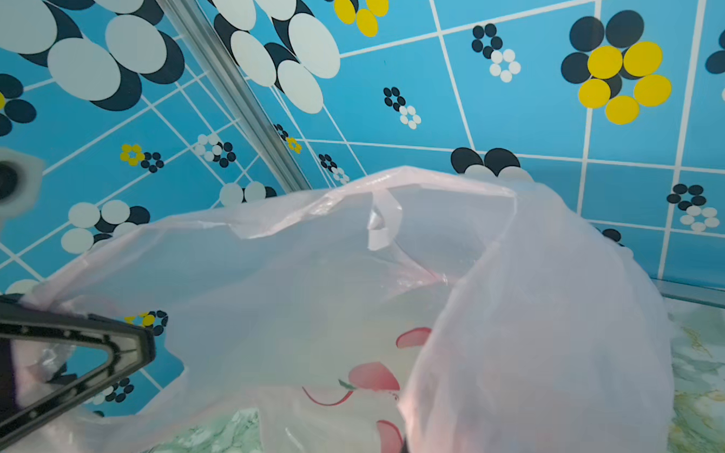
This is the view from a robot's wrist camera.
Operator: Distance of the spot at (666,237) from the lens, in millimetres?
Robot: roughly 410 mm
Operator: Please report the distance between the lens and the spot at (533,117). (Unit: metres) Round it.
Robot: roughly 0.42 m
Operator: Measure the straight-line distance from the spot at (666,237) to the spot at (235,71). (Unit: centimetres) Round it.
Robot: roughly 74 cm
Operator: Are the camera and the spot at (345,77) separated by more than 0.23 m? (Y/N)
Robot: Y
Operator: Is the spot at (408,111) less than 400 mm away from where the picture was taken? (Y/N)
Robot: N
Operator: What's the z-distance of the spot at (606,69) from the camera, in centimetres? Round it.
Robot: roughly 34 cm
